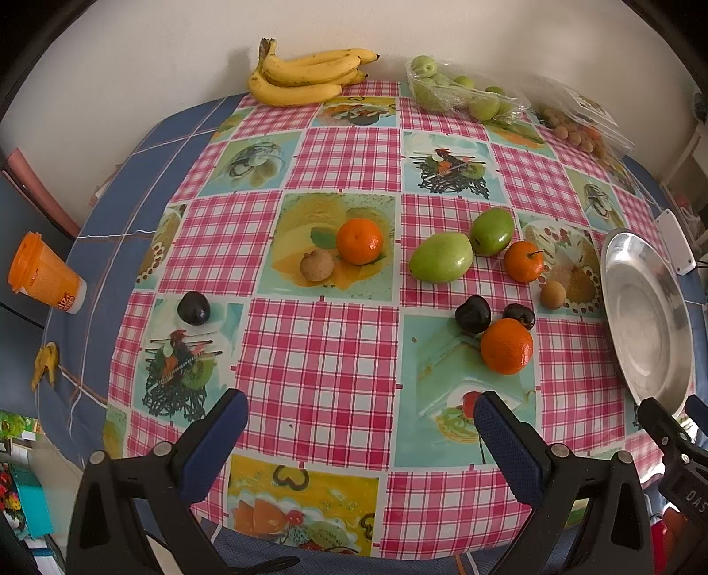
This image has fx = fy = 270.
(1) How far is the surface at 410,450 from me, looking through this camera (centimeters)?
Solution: 16.9 centimeters
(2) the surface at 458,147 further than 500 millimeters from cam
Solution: No
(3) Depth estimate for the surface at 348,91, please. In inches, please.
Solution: 13.9 inches
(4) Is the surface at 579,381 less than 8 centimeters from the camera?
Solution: No
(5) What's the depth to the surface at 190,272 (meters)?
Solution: 0.232 meters
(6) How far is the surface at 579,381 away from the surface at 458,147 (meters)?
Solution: 0.294 meters
